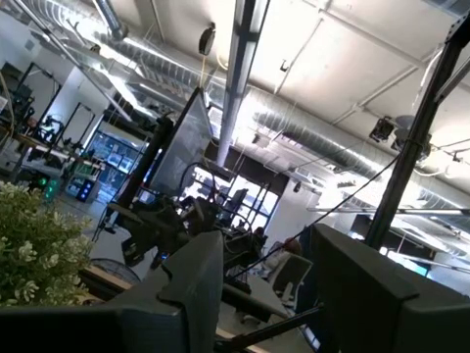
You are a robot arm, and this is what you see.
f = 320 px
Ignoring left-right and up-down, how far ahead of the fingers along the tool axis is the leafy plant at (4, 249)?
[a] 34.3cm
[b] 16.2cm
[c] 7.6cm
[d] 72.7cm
b
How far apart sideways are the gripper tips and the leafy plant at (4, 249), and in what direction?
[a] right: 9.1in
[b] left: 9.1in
b
